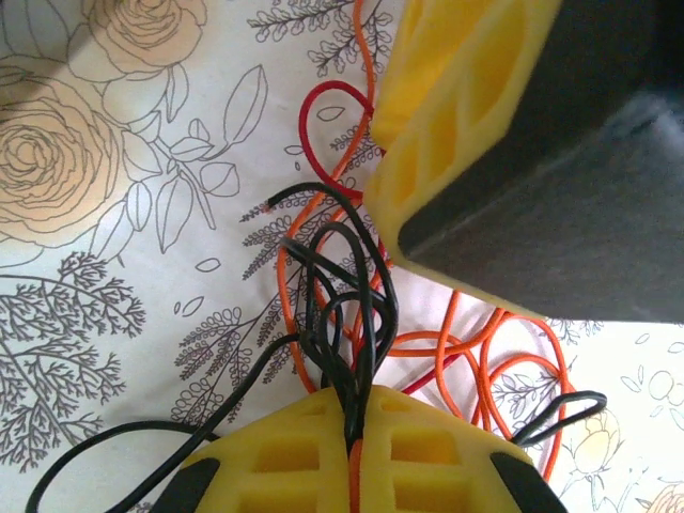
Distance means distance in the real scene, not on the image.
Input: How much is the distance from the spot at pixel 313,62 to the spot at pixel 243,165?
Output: 3 centimeters
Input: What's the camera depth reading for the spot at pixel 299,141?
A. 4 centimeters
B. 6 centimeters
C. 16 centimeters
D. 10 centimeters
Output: D
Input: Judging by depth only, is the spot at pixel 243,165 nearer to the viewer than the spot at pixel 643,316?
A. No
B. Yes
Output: A
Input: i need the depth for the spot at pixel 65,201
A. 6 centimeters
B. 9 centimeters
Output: B
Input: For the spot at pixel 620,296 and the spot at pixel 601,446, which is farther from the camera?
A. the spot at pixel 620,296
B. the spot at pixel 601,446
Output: B
